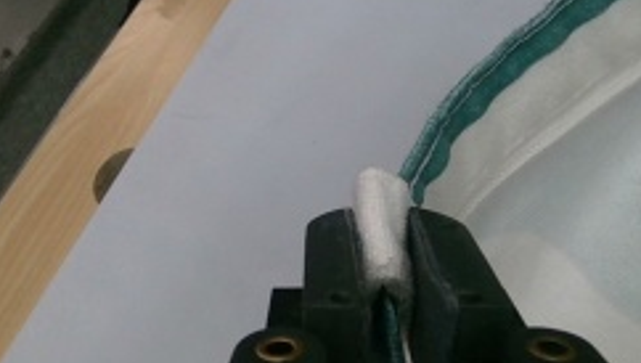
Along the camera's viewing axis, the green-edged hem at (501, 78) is 13.3 cm out.
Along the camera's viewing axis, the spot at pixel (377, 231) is 9.8 cm out.
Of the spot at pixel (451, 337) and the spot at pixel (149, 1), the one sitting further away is the spot at pixel (149, 1).
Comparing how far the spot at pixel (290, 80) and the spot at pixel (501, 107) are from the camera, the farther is the spot at pixel (290, 80).
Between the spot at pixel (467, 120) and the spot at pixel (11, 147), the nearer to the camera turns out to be the spot at pixel (467, 120).
